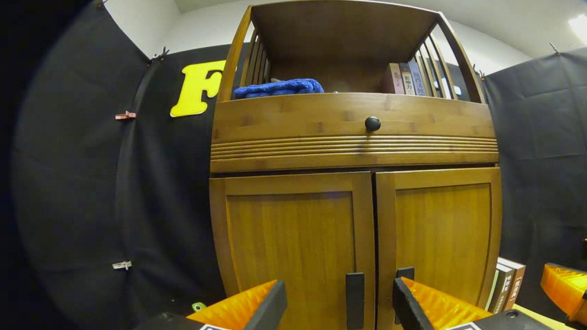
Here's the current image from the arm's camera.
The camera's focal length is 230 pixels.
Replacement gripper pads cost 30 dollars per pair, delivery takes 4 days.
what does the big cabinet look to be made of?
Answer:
Wood
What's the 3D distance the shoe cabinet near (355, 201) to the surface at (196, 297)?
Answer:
36.5 in
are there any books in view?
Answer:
Yes, there are
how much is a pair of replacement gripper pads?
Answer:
30 dollars
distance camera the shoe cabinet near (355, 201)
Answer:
13.4 in
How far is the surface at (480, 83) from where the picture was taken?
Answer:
36.7 in
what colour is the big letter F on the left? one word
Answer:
Yellow
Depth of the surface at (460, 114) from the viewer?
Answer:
12.8 in
